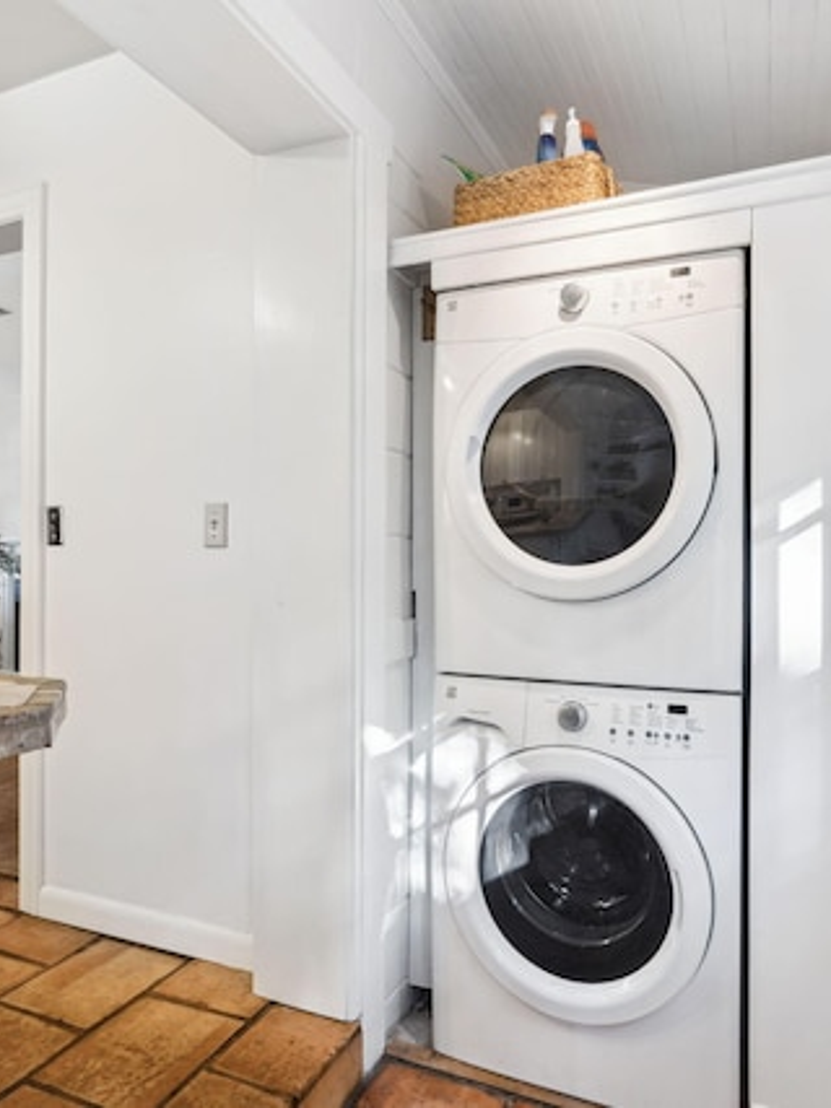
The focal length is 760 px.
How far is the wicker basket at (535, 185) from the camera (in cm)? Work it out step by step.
Edge pixels: (453, 207), (613, 172)
Actual size: about 36.3 cm
Size in pixels = sqrt((613 - 453)^2 + (207 - 172)^2) = 164 px
Depth = focal length * actual size / size in pixels = 760 * 36.3 / 164 = 168.2 cm
